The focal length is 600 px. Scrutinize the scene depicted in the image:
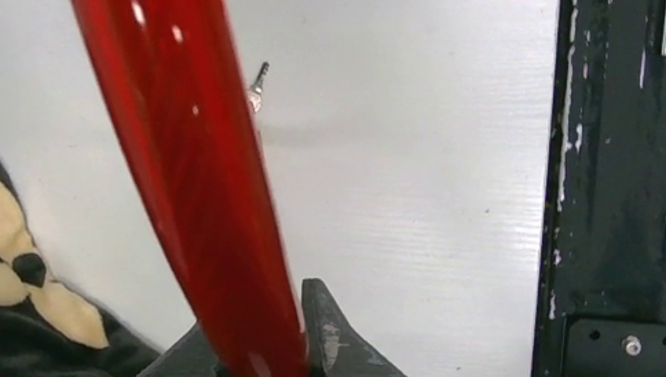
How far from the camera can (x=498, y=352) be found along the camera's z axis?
39.4 centimetres

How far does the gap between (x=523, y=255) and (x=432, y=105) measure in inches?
4.32

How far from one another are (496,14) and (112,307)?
1.104ft

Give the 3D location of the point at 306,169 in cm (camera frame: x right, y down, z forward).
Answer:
(-1.9, -1.2, 39.7)

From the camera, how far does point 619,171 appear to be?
36.3 centimetres

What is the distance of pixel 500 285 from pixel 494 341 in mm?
38

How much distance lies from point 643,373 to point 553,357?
0.05 meters

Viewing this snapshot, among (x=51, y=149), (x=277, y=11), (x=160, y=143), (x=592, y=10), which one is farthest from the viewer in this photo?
(x=51, y=149)

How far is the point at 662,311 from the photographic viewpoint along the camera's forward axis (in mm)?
368

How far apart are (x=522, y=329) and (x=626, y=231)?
0.09 m

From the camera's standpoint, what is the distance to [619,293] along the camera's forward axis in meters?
0.37

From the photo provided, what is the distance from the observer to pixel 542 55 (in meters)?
0.36

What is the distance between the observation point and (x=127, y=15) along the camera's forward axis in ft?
0.19

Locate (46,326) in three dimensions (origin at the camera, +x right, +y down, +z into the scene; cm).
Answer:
(-19.7, 9.5, 38.8)

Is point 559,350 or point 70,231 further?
point 70,231

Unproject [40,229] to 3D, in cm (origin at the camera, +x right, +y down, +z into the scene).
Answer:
(-22.6, 3.1, 44.0)

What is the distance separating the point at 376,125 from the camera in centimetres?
38.5

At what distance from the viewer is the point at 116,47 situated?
0.198ft

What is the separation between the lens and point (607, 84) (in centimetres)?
35.7

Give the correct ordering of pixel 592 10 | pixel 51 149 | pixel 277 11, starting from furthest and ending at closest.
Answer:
pixel 51 149 > pixel 277 11 > pixel 592 10

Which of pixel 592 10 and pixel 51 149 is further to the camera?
pixel 51 149

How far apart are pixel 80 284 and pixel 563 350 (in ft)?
1.13
